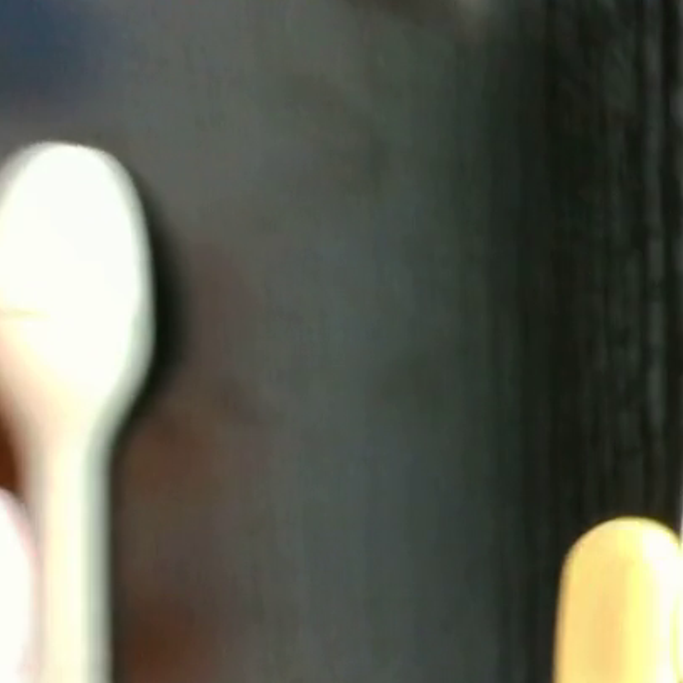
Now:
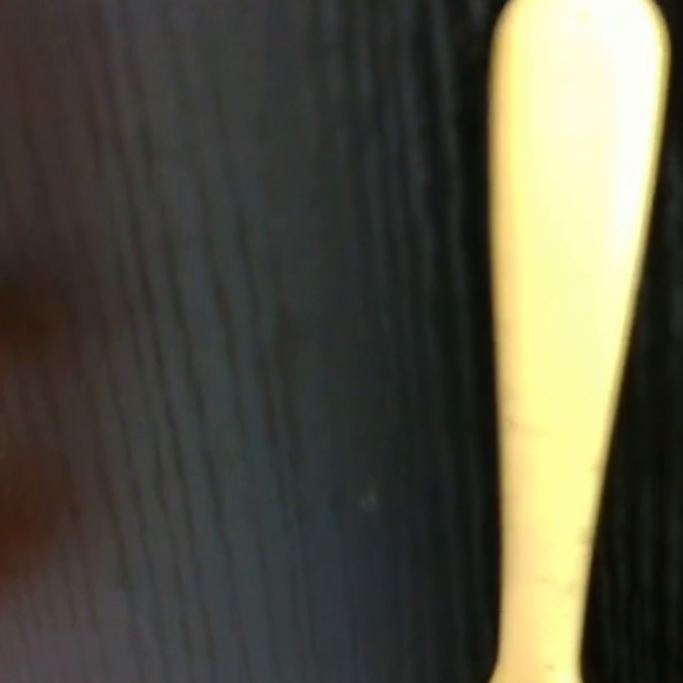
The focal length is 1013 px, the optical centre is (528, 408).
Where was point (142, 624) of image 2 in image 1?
out of view
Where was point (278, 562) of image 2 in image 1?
out of view
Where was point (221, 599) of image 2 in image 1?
out of view
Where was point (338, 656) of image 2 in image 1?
out of view
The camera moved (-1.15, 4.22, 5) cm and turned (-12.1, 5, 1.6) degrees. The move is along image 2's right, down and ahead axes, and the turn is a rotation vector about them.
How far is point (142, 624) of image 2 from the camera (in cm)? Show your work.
Same point in image 1: out of view, so can't triangulate
Estimated depth ~ 17.3 cm
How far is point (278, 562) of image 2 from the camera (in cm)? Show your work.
Same point in image 1: out of view, so can't triangulate
Estimated depth ~ 16.9 cm
